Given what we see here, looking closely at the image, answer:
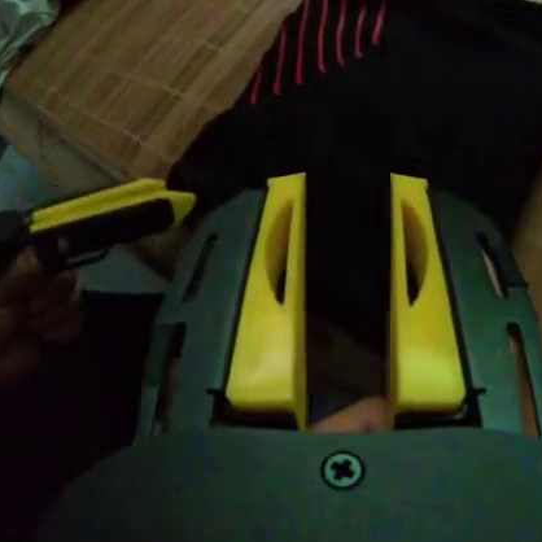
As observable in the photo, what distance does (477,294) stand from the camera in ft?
0.234

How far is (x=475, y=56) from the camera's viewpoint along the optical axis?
0.203 metres

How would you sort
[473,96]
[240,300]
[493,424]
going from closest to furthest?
[493,424] < [240,300] < [473,96]

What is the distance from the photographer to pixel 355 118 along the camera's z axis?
0.724 feet

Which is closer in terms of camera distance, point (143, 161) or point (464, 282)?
point (464, 282)

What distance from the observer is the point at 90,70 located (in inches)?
15.80

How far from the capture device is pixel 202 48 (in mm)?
331

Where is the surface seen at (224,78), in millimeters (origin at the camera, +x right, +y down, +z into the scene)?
(-49, -175, 306)

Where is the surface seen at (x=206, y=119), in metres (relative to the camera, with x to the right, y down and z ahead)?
(-0.060, -0.129, 0.299)

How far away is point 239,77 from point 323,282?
0.213 m

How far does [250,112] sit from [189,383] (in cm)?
22.5

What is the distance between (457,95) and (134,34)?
0.408m

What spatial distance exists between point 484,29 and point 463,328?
0.271m

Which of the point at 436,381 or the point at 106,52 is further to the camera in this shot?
the point at 106,52

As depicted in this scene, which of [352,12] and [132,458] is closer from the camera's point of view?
[132,458]

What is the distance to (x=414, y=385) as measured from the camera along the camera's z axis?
0.206 feet

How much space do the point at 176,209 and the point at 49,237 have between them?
0.083m

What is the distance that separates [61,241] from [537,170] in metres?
0.306

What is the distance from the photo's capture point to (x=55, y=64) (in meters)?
0.451

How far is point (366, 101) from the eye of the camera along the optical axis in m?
0.222

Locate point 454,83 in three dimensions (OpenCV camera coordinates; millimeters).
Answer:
(124, -128, 203)

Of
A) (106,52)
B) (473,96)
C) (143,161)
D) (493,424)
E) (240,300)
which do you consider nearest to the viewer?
(493,424)

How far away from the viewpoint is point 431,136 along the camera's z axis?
7.84 inches
